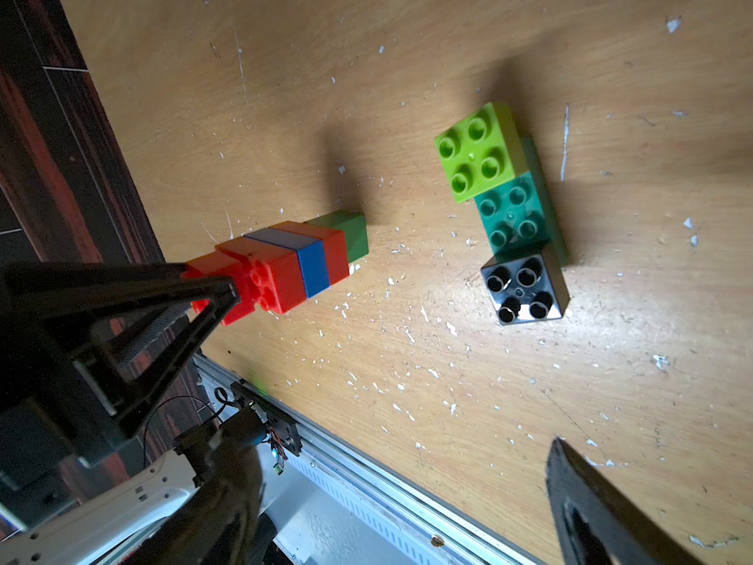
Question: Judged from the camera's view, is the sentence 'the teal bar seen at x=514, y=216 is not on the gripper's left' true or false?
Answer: true

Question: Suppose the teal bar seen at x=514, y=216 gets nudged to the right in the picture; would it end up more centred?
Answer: no

